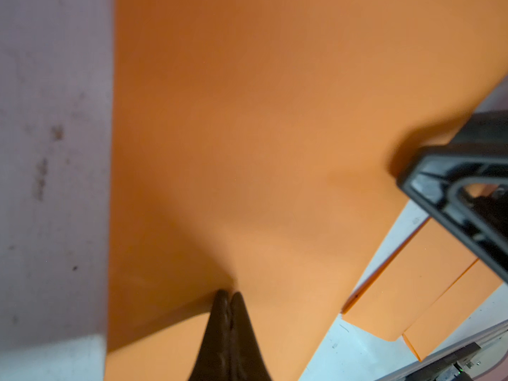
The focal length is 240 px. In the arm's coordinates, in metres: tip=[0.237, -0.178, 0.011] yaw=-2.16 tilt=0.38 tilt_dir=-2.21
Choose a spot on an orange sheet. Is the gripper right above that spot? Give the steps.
Orange sheet: at (285, 66)
Where the gripper would land: (224, 302)
Gap right in the picture: about 0.015 m
Gap up in the picture: about 0.084 m
Picture right, in the arm's axes = (cos(yaw), sin(yaw)) = (cos(-2.16), sin(-2.16)) = (-0.556, -0.831)
Picture up, in the arm's axes = (-sin(yaw), cos(yaw)) = (0.831, -0.556)
Move = gap right * picture right + gap up * picture up = 0.015 * (-0.556, -0.831) + 0.084 * (0.831, -0.556) = (0.061, -0.059) m
New position = tip + move = (0.237, -0.178) + (0.061, -0.059) = (0.298, -0.237) m
Distance to move = sqrt(0.061^2 + (-0.059)^2) = 0.085 m
Lined up (within 0.02 m)? 0.085 >= 0.02, so no
